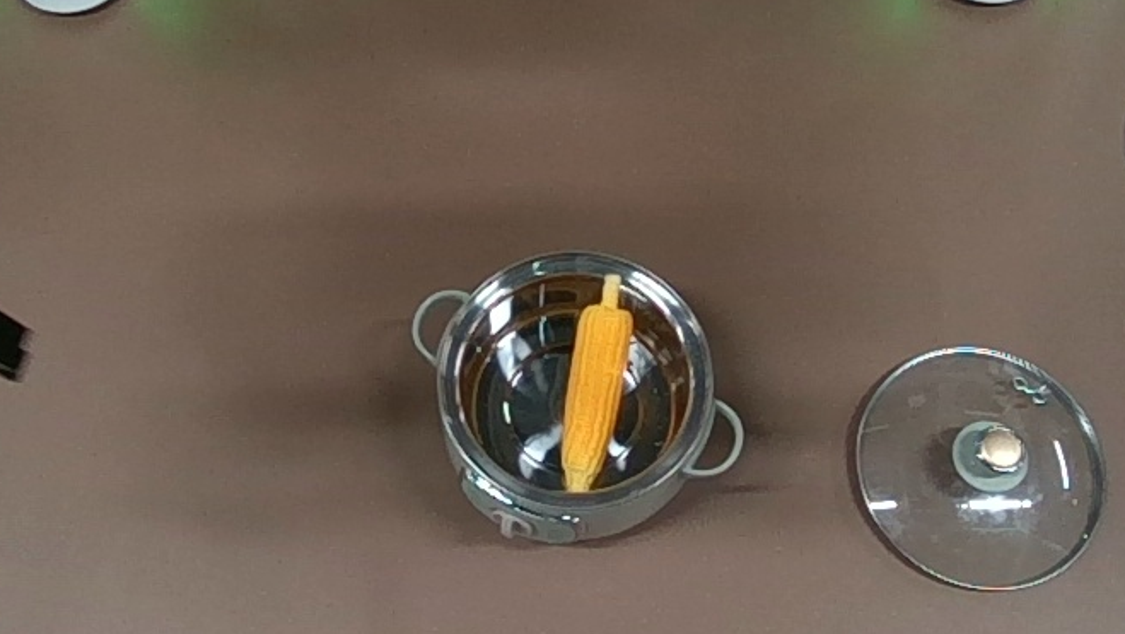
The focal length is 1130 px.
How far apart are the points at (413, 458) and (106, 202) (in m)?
0.441
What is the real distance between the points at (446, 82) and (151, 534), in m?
0.562
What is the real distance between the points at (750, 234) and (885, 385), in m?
0.206
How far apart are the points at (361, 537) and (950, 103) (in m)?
0.770
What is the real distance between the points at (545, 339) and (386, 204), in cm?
23.6
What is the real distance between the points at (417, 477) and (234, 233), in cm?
33.5
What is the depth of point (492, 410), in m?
1.052
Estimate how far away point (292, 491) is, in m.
1.070
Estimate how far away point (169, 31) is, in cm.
127.3
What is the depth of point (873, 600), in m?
1.032
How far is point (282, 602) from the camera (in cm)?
104.7
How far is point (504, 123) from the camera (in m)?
1.213
